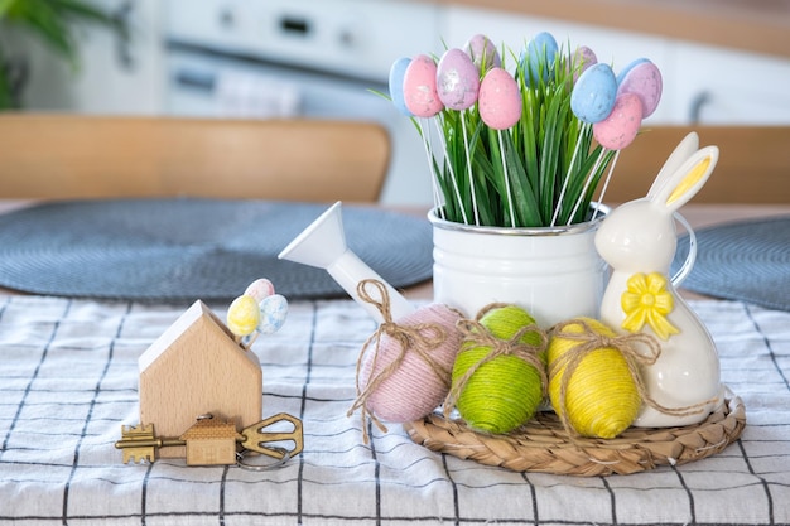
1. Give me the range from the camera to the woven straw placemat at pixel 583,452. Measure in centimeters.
88.3 centimetres
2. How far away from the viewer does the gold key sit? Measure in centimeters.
88.8 centimetres
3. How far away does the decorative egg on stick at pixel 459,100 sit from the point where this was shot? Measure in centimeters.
89.5 centimetres
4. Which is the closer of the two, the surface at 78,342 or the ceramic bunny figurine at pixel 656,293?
the ceramic bunny figurine at pixel 656,293
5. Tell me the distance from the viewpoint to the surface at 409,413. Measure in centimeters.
91.7 centimetres
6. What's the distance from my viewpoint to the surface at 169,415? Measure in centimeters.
90.1 centimetres
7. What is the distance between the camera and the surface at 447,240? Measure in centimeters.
95.0 centimetres
